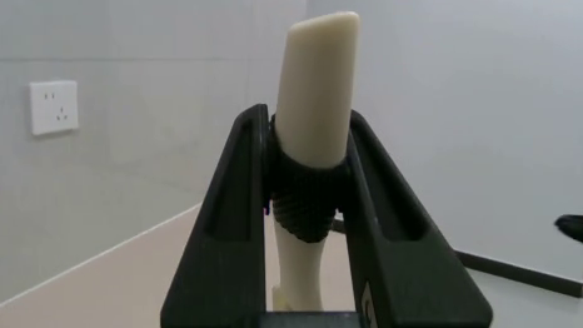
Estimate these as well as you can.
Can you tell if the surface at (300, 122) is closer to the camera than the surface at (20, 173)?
yes
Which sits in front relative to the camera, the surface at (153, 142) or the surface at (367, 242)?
the surface at (367, 242)
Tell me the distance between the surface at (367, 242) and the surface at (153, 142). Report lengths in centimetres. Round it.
~68 cm
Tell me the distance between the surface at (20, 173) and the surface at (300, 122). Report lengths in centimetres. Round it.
~54 cm
